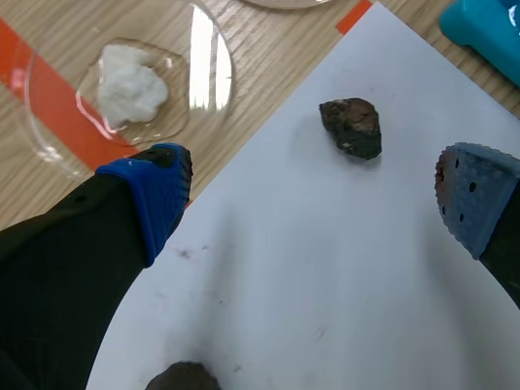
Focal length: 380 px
Operator: The dark brown mineral seen at (352, 127) width, in m?
Robot: 0.02 m
Operator: distance from camera to the white mineral seen at (131, 91), in m?
Robot: 0.15 m
